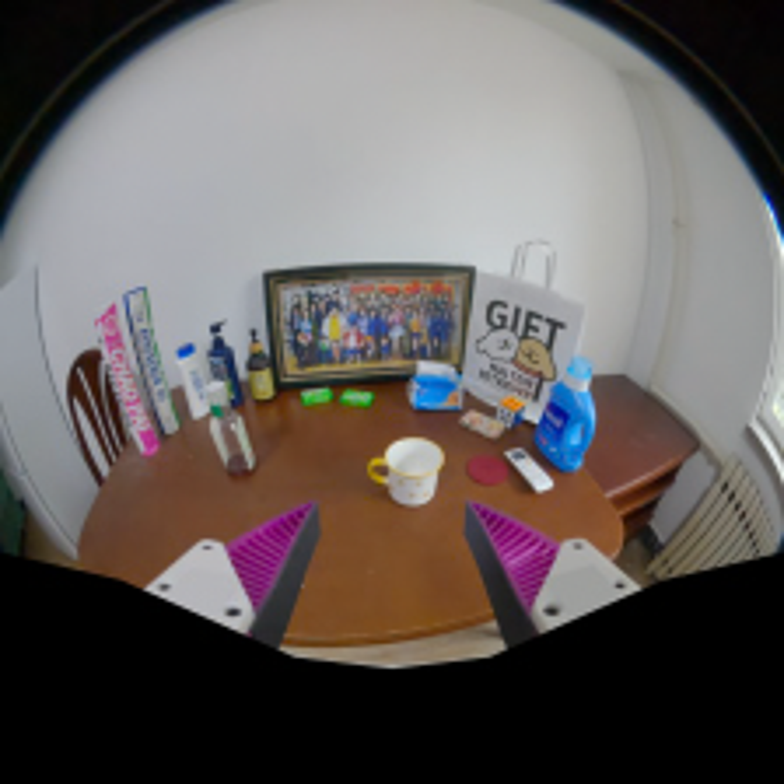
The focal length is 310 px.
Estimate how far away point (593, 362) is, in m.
1.158
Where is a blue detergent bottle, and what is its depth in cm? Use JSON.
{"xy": [568, 425], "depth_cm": 56.1}
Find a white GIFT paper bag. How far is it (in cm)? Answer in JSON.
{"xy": [523, 337], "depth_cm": 68.8}
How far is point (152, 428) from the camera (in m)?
0.567
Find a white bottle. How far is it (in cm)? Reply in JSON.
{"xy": [194, 383], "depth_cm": 67.3}
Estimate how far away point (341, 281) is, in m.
0.797
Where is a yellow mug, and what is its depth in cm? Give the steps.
Pixel: (411, 463)
Edges: (390, 490), (434, 445)
Apparent span = √((434 − 390)² + (490 − 445)²) = 63 px
Physical span ≈ 11.2 cm
Distance from the camera = focal length × physical span ÷ apparent span = 310 × 11.2 ÷ 63 = 55.1 cm
